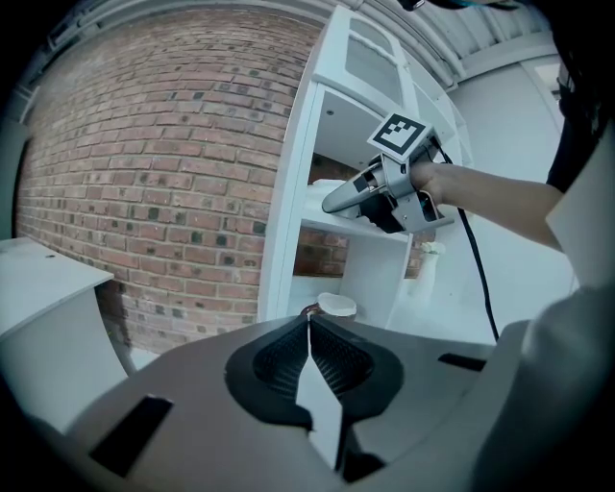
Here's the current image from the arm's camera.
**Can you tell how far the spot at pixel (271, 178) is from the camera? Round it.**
0.46m

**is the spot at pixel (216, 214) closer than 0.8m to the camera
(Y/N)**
Y

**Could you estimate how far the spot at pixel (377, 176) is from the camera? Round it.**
0.16m

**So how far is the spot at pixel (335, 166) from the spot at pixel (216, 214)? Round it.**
0.47m

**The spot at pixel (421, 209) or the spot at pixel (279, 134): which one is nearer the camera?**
the spot at pixel (421, 209)

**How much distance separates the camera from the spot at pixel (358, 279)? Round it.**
0.43m

